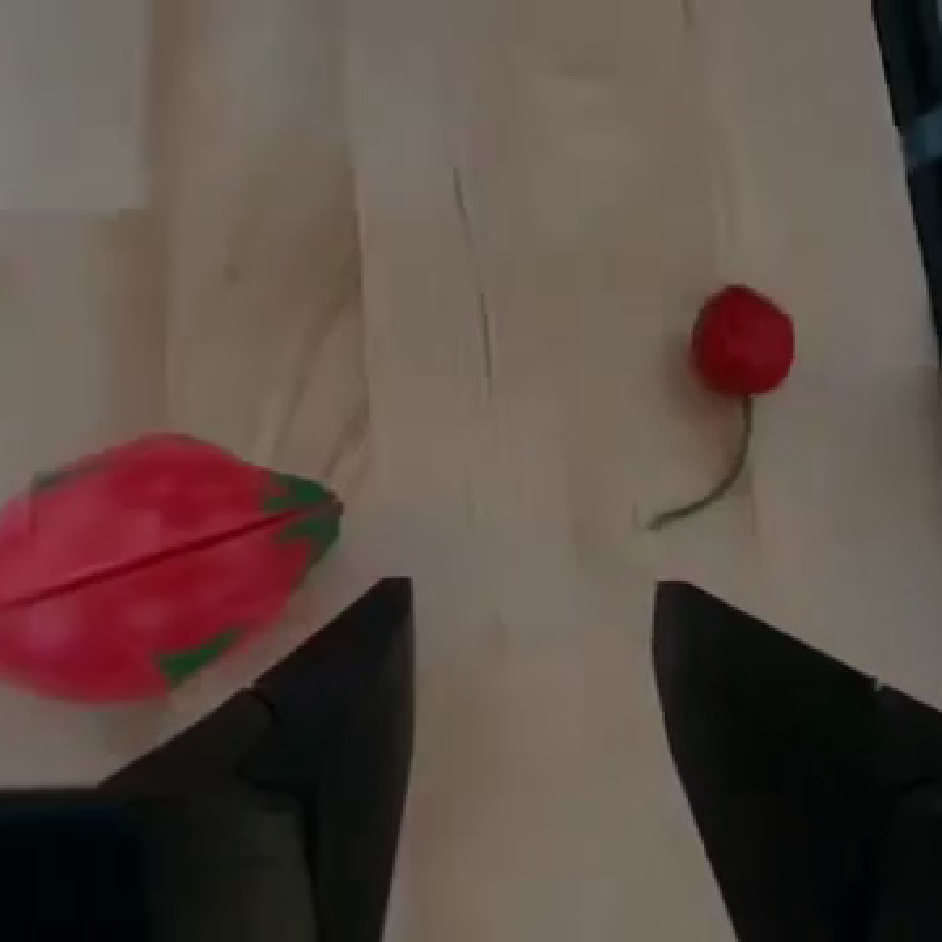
- Which way, left or right, would I slide the gripper in a photo edit to move it toward the thin stem near (x=705, y=501)?
- Right.
- If you crop this photo a little at a time from the bottom edge, which of the small round red cherry near (x=747, y=331) or the thin stem near (x=705, y=501) gets cut off first?
- The thin stem.
- Suppose the robot wants the thin stem near (x=705, y=501) dead centre in its view. Should it rotate the camera right or left?
- Right.
